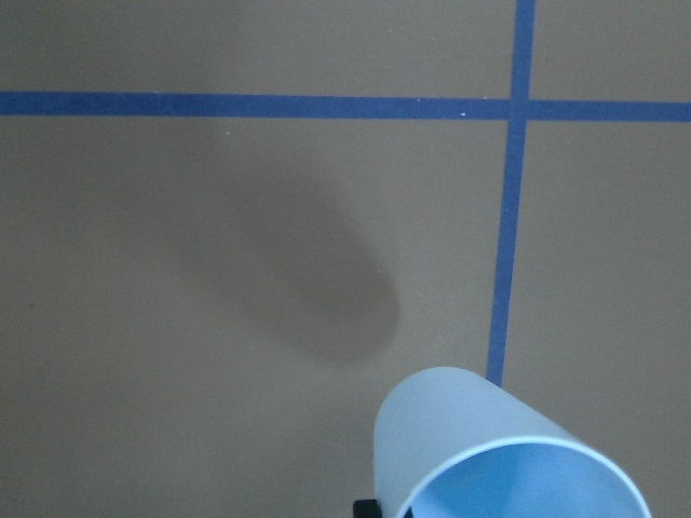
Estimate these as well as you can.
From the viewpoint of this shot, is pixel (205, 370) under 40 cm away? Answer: yep
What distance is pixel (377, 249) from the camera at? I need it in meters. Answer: It's 0.254 m away.
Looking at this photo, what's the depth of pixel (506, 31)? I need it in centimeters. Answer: I'd say 23.8 cm.
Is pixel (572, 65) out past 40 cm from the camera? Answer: nope
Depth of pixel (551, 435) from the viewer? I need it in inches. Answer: Somewhere near 7.0 in.
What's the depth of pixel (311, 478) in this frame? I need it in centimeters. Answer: It's 27.9 cm away.
